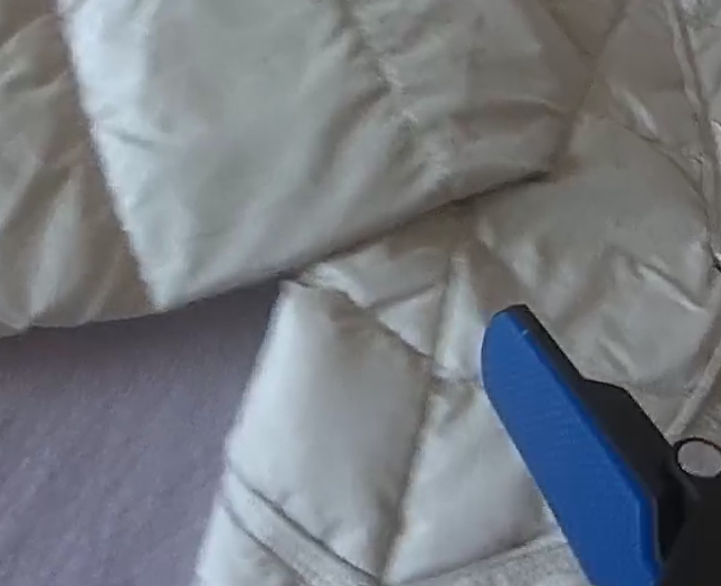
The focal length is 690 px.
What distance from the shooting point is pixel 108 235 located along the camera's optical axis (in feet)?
0.662

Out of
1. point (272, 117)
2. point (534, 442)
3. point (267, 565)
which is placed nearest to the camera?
point (534, 442)

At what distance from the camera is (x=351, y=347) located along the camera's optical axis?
198 millimetres

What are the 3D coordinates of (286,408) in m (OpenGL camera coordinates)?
(-0.020, -0.033, -0.192)

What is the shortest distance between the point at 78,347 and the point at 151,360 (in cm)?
2.4

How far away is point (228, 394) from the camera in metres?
0.221

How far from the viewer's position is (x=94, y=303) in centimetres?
19.8

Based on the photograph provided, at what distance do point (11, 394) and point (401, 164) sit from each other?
0.145 metres

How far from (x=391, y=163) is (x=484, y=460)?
0.093 m

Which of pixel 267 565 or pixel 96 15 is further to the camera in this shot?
pixel 96 15

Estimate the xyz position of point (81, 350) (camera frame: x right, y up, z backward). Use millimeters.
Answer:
(-89, -21, -213)

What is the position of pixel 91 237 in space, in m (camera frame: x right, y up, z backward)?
(-0.082, 0.015, -0.200)

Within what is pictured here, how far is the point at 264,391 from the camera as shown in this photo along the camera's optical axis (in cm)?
19.7

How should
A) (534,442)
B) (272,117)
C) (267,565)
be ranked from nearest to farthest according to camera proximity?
(534,442) → (267,565) → (272,117)

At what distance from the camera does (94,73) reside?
8.36 inches

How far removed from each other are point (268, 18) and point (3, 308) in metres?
0.128

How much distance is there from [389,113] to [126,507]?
0.150 metres

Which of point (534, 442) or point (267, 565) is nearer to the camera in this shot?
point (534, 442)

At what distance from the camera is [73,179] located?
7.96 inches

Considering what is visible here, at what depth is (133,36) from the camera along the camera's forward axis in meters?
0.213

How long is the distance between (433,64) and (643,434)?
0.542ft

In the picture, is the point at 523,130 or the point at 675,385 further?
the point at 523,130

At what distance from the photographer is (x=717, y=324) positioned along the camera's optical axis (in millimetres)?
210
